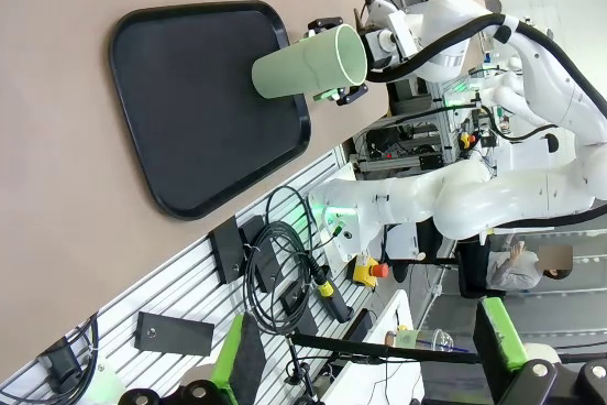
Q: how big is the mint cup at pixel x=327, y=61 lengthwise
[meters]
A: 0.171 m.
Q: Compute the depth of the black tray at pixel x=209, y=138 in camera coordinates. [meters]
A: 0.506 m.
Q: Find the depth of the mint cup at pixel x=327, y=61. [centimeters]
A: 50.5 cm.
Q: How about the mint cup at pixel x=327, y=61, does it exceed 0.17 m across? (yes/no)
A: No.
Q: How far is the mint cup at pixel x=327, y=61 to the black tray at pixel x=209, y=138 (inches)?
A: 7.3 in.
